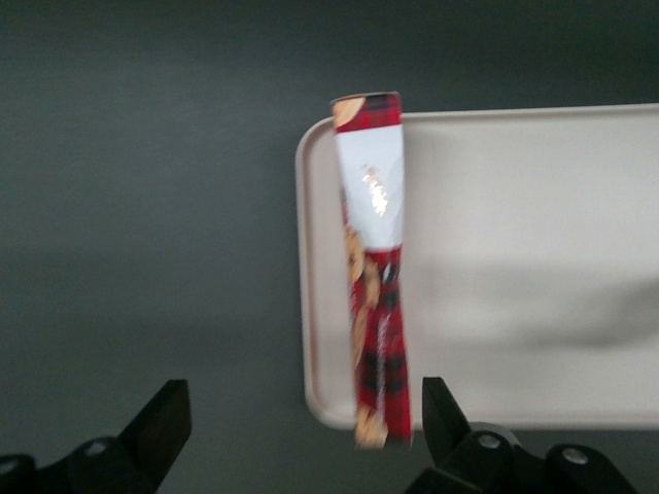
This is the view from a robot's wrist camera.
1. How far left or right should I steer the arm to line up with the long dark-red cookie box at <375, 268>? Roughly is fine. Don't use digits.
forty millimetres to the right
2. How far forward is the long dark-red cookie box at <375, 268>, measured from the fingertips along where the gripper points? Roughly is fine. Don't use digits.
ninety-four millimetres
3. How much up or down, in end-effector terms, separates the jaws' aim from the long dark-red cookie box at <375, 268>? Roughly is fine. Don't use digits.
twenty-seven millimetres up
